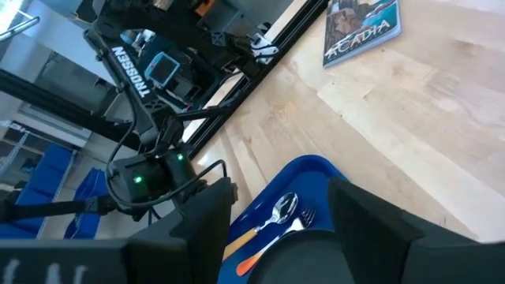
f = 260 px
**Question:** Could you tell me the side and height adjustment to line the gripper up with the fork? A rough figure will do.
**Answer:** Right: 72 mm, then down: 199 mm

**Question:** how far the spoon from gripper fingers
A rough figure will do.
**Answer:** 346 mm

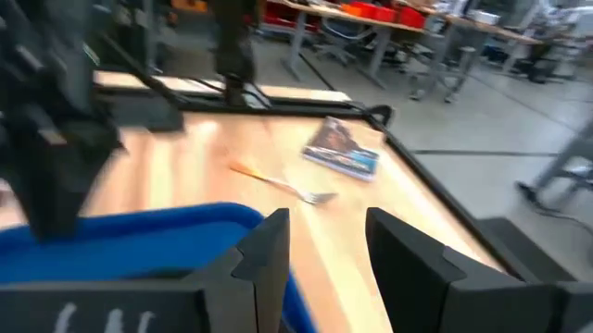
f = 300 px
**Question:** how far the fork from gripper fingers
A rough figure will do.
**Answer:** 411 mm

